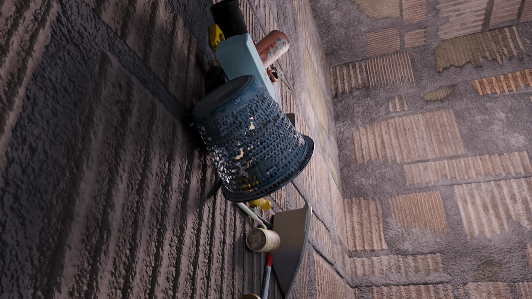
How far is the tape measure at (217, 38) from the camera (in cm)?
93.9
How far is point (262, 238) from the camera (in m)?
0.95
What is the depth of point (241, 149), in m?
0.94
